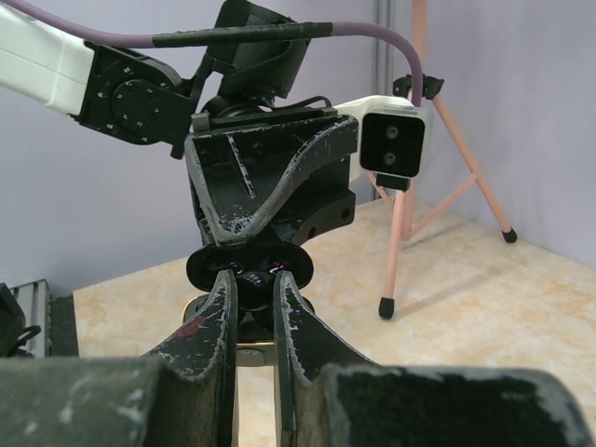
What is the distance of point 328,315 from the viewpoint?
0.552 m

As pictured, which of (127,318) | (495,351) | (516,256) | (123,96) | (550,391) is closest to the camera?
(550,391)

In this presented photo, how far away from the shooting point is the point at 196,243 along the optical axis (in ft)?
2.600

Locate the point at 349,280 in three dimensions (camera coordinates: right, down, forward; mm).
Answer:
(78, 88, 625)

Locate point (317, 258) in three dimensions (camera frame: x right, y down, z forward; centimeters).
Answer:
(3.1, 6.0, 69.4)

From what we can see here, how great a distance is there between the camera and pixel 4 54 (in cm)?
25.6

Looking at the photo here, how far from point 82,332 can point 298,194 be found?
44.9cm

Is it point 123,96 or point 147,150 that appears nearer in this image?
point 123,96

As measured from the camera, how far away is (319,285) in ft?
2.029

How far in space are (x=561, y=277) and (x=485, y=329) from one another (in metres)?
0.184

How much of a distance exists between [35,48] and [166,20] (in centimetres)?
43.1

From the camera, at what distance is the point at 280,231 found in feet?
0.718

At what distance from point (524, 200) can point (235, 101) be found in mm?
585

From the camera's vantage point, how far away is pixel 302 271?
6.72 inches

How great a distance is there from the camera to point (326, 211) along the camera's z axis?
247mm

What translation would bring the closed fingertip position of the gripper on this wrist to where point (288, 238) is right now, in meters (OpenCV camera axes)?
(0.008, -0.013, 0.066)

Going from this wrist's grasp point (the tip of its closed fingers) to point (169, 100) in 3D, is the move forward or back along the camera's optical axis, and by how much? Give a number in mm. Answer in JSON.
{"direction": "forward", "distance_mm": 129}

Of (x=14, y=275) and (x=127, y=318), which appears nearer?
(x=127, y=318)

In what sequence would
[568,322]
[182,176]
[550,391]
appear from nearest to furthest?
1. [550,391]
2. [568,322]
3. [182,176]

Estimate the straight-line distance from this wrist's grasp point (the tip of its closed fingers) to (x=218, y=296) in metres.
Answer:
0.032

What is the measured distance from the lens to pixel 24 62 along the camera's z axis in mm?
259

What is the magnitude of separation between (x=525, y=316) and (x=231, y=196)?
0.491m

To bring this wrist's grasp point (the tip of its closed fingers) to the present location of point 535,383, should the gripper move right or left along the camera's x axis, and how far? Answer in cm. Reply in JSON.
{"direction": "right", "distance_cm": 3.4}

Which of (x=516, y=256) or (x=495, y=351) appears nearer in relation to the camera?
(x=495, y=351)

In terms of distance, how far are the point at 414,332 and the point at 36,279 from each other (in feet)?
2.019

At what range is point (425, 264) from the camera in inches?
25.99

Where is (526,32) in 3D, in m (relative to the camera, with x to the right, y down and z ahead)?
(0.343, -0.289, 0.626)
